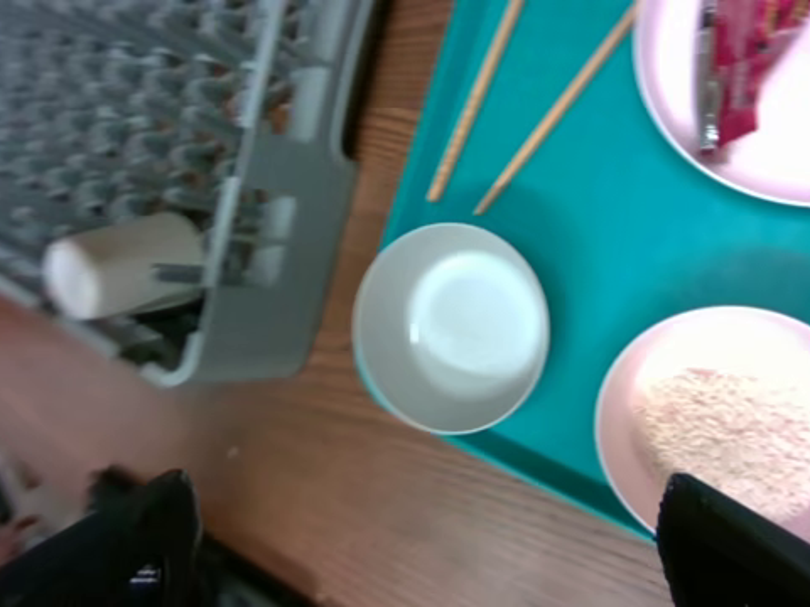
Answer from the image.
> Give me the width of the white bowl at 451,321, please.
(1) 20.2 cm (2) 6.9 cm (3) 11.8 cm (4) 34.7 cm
3
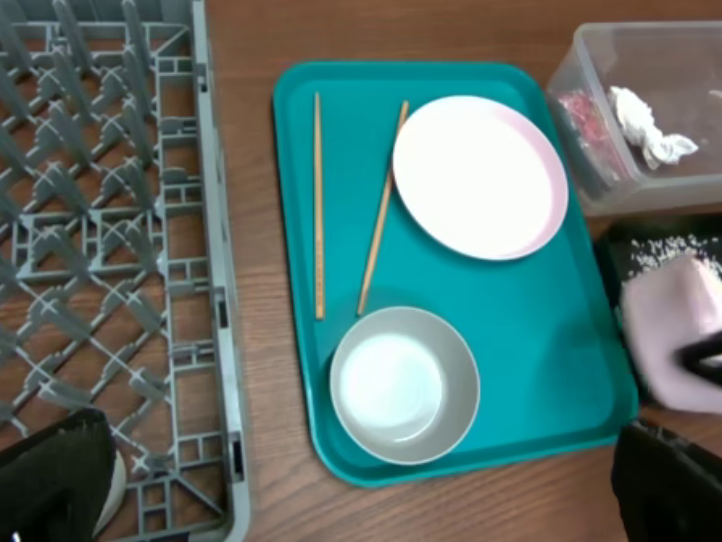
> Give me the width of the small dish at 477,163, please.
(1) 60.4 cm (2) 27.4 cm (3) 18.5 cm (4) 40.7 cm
3
